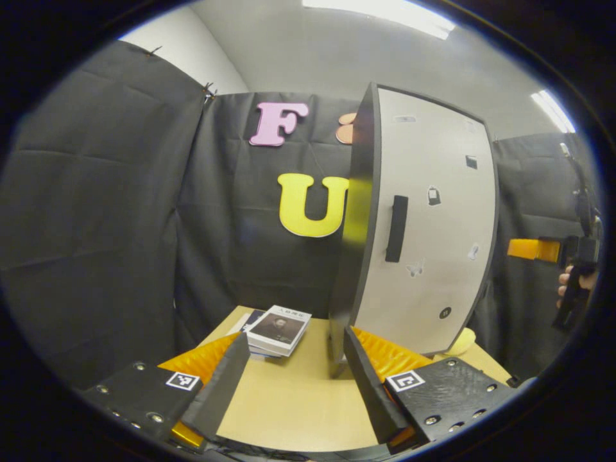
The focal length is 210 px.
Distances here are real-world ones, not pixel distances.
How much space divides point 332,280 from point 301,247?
235 mm

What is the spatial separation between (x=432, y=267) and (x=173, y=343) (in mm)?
1203

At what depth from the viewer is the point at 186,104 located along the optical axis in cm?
80.7

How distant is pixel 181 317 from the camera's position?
891 millimetres

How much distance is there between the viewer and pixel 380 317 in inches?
17.05

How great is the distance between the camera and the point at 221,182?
947 millimetres

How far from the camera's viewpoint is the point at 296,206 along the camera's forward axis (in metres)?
0.96

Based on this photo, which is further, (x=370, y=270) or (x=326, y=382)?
(x=326, y=382)

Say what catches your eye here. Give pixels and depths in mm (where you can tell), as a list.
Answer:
- wooden table (285, 404)
- tall black cabinet (359, 212)
- black bar handle (396, 228): 382 mm

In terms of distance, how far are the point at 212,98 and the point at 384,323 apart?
5.113 feet

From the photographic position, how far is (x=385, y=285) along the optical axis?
0.43 metres

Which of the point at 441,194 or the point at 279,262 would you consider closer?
the point at 441,194

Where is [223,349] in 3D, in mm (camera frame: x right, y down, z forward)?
(-55, 90, 106)

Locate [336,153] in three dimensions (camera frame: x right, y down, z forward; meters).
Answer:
(0.151, -0.455, 0.980)

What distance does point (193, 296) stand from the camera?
36.29 inches

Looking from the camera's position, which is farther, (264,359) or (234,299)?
(234,299)

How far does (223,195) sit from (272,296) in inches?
24.59

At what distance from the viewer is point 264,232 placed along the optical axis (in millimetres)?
955
